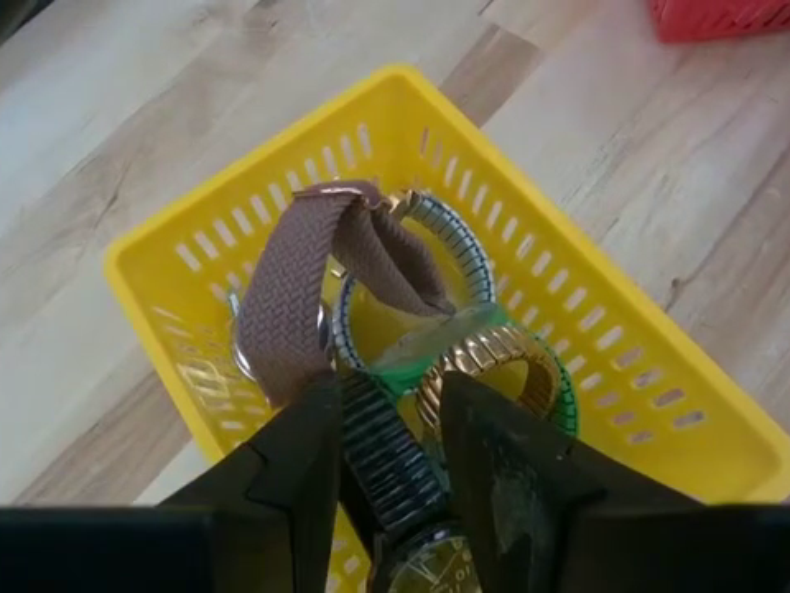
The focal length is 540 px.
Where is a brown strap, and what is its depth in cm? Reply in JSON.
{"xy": [334, 219], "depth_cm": 13.0}
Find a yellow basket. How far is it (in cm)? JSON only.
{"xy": [670, 419], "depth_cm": 14.2}
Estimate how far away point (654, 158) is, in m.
0.21
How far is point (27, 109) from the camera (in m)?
0.26
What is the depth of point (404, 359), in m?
0.14
